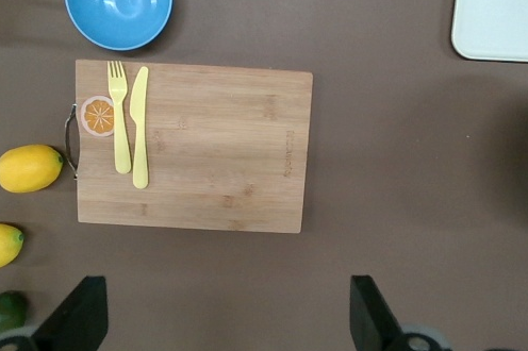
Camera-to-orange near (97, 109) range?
57.6 cm

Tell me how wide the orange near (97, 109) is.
4.5 cm

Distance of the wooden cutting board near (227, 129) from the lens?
58.7 cm

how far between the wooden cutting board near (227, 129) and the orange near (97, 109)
18.4 cm

